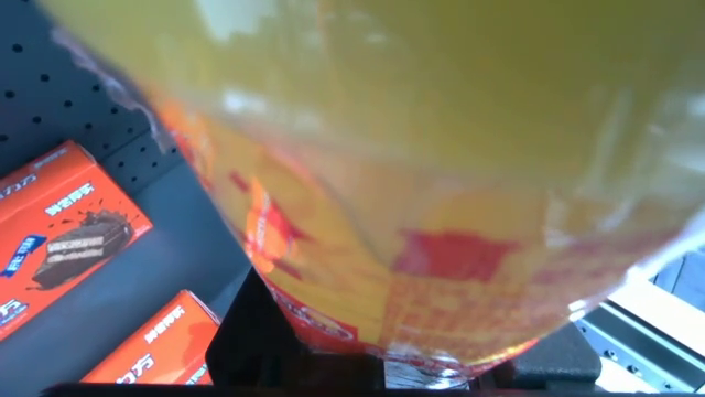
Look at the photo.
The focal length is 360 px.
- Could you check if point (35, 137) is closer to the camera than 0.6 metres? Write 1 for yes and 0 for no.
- 1
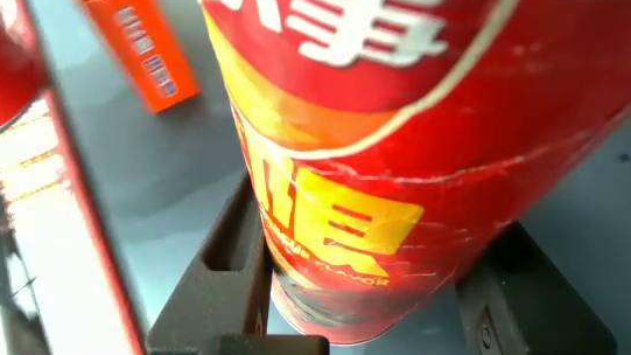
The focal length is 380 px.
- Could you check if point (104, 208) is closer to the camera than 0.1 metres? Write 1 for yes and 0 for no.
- 0
